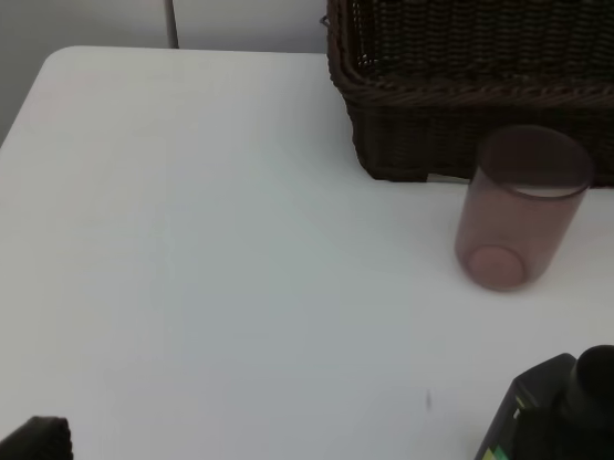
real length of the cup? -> 11 centimetres
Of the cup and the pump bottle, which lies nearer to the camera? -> the pump bottle
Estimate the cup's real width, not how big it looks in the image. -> 6 centimetres
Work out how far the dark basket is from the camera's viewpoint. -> 45 centimetres
